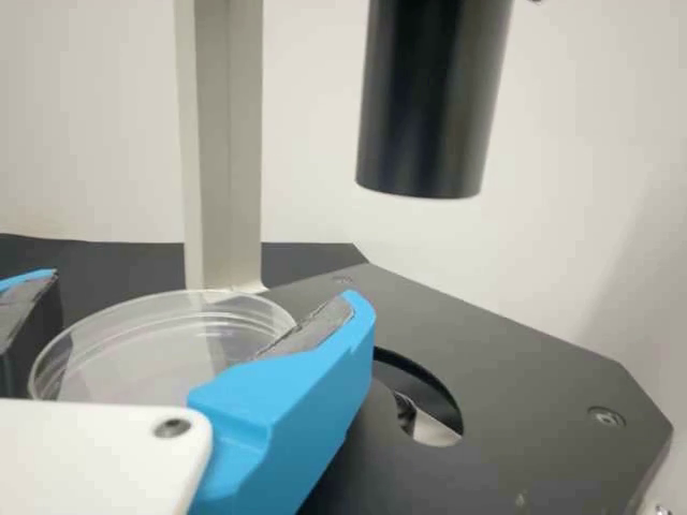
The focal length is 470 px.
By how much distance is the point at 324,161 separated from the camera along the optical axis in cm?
110.9

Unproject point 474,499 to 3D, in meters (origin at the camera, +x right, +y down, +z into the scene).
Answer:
(0.038, 0.071, 0.139)

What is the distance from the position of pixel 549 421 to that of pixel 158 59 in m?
1.006

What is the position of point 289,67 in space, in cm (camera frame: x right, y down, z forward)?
(-12.0, -41.1, 102.0)

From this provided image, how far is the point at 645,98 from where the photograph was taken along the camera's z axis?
2.755 feet

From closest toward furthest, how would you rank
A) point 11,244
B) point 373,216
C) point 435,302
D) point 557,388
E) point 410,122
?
point 410,122 → point 557,388 → point 435,302 → point 11,244 → point 373,216

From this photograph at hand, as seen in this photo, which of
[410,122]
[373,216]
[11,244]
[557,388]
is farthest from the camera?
[373,216]

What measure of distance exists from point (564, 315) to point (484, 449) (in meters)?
0.956

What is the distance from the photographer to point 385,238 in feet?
3.881

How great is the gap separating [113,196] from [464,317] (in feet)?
3.166

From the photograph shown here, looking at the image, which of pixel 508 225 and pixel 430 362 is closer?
pixel 430 362

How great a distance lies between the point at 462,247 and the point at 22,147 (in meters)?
0.961

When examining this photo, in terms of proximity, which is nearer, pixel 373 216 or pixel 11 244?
pixel 11 244

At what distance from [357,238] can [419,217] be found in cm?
16.4

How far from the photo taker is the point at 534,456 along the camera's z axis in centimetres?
15.8

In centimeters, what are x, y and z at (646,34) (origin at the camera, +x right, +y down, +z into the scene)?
(52.2, -38.4, 81.7)

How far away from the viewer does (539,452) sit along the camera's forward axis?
0.525ft

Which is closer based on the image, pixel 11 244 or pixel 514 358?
pixel 514 358

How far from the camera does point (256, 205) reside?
29.8 cm

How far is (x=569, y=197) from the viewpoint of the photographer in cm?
94.9

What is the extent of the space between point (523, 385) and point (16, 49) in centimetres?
106.8

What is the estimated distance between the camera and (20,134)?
934 millimetres

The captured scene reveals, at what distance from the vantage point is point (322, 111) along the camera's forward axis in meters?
1.065
